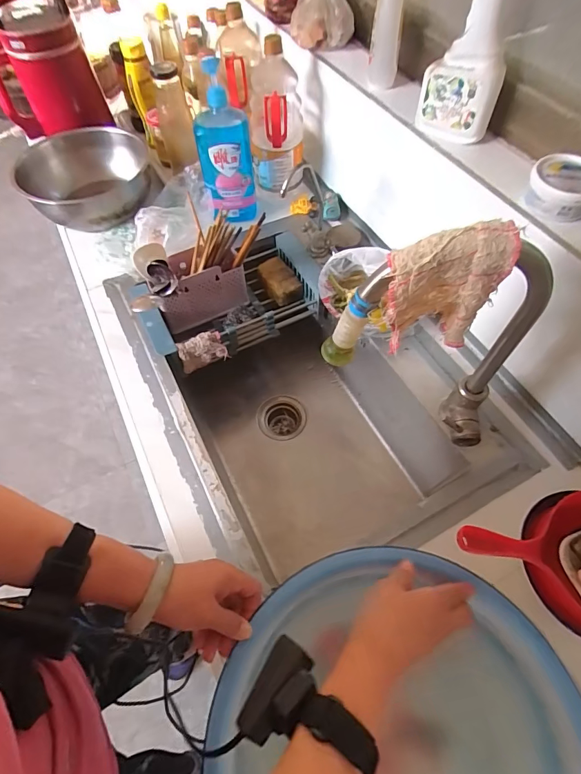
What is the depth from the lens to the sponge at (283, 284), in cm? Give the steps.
Opposite edges: (268, 258), (292, 303)
True size parallel to the image plane ≈ 11.3 cm
Size in the image = √((292 - 268)² + (303 - 258)²) = 51 px
Focal length ≈ 400 px
Depth = focal length · true size / size in the image = 400 · 11.3 / 51 = 88.6 cm
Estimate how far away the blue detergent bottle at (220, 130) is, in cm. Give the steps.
Opposite edges: (212, 56), (232, 222)
True size parallel to the image plane ≈ 34.1 cm
Size in the image = √((232 - 212)² + (222 - 56)²) = 167 px
Depth = focal length · true size / size in the image = 400 · 34.1 / 167 = 81.7 cm
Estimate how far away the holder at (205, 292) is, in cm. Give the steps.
Opposite edges: (162, 302), (248, 301)
True size parallel to the image plane ≈ 18.1 cm
Size in the image = √((248 - 162)² + (302 - 301)²) = 86 px
Depth = focal length · true size / size in the image = 400 · 18.1 / 86 = 84.2 cm
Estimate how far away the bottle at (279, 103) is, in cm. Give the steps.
Opposite edges: (276, 33), (275, 192)
True size parallel to the image plane ≈ 34.2 cm
Size in the image = √((276 - 275)² + (192 - 33)²) = 159 px
Depth = focal length · true size / size in the image = 400 · 34.2 / 159 = 86.0 cm
